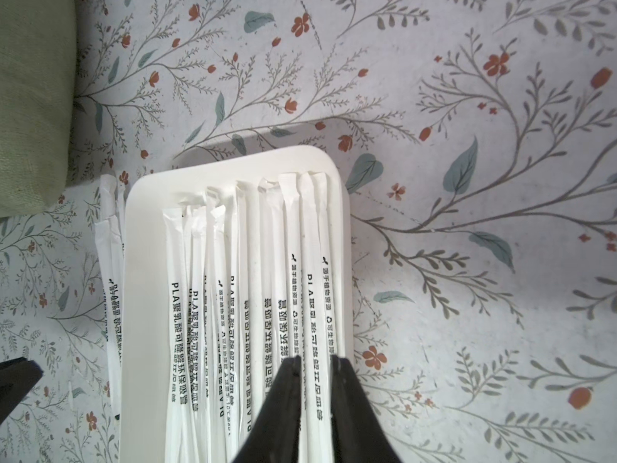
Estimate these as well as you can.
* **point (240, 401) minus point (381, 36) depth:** 29 mm
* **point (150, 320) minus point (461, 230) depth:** 76 mm
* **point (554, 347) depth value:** 133 mm
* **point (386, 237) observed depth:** 170 mm
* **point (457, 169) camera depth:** 154 mm
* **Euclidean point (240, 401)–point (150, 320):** 101 mm
